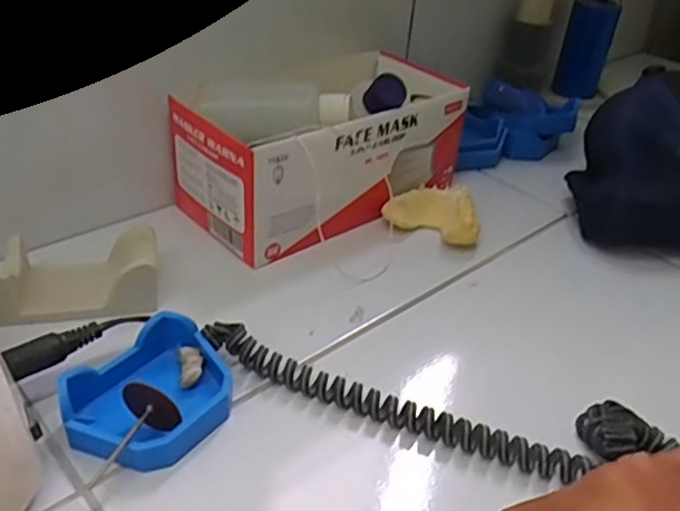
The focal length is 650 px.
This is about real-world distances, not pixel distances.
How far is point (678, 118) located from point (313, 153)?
0.274 metres

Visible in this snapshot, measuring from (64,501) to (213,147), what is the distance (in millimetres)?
219

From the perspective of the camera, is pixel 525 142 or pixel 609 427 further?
pixel 525 142

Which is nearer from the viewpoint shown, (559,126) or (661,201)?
(661,201)

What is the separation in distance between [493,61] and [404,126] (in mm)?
284

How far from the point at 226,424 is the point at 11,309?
143mm

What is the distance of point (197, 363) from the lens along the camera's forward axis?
13.11 inches

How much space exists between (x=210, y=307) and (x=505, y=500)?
0.664 ft

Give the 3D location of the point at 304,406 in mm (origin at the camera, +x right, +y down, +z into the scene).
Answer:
(-18, 77, 330)

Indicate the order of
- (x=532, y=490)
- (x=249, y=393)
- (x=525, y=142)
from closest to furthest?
(x=532, y=490) → (x=249, y=393) → (x=525, y=142)

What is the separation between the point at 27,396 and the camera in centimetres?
32.4

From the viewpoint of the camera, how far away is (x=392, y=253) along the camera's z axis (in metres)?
0.450

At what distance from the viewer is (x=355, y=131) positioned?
0.424 m

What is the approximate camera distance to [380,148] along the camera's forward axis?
44.5 cm

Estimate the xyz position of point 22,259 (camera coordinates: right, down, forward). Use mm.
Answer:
(-187, 2, 381)

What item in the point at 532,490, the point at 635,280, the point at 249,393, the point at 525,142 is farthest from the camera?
the point at 525,142

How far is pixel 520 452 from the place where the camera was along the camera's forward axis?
0.306m

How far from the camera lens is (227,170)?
0.403m

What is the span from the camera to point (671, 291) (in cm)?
46.9

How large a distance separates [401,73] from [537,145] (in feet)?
0.471

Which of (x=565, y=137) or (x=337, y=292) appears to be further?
(x=565, y=137)

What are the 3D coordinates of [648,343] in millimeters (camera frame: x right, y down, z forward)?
(236, 67, 494)

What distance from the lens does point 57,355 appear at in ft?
1.026
